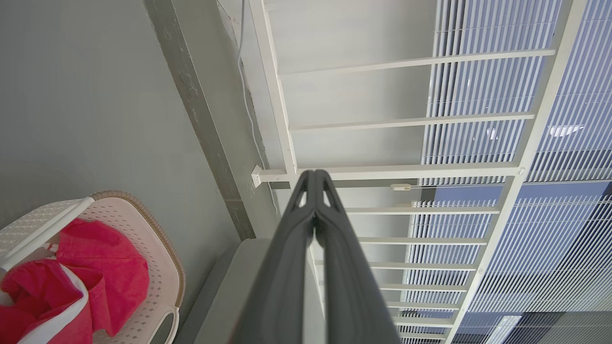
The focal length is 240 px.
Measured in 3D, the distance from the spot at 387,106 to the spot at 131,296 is 99 cm.
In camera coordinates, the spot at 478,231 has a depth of 103 cm.
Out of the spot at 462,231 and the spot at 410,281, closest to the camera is the spot at 462,231.
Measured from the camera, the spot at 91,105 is 43 cm away.
